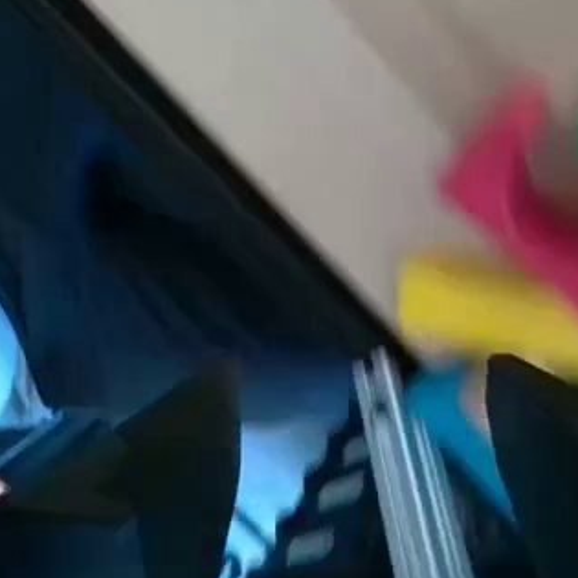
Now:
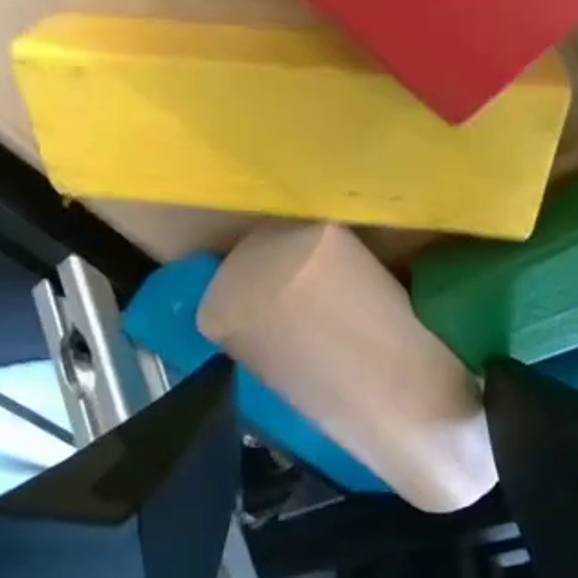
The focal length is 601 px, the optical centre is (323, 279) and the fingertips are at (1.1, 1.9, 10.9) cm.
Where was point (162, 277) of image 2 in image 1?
[433, 377]
